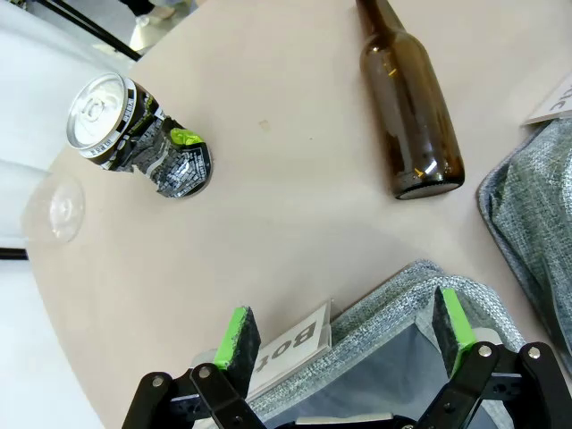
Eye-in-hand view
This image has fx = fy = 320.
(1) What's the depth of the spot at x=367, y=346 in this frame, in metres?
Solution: 0.164
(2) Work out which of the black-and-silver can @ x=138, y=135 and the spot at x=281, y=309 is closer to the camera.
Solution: black-and-silver can @ x=138, y=135
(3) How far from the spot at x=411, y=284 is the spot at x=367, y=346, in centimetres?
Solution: 5.7
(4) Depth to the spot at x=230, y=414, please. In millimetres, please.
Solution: 75
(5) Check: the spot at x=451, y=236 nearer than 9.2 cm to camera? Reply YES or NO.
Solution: NO
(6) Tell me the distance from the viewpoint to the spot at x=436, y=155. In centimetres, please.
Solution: 18.5
